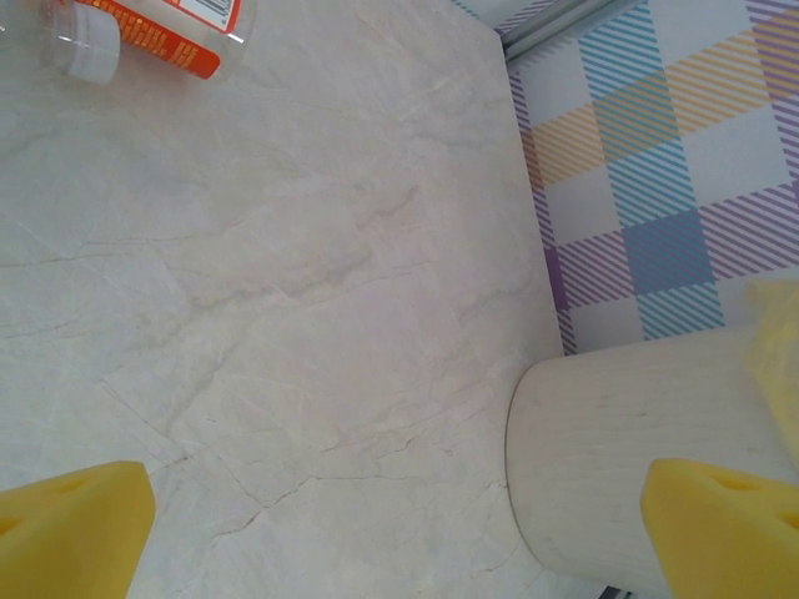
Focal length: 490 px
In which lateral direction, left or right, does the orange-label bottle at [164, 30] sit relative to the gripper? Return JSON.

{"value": "left"}

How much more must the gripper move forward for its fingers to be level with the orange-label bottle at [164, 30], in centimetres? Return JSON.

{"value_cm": 21.0}

